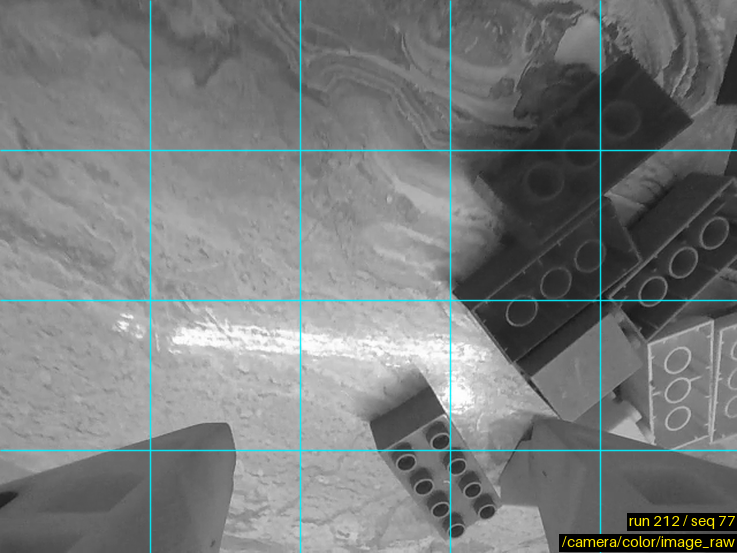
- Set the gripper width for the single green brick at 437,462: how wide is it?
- Looks like 3.1 cm.
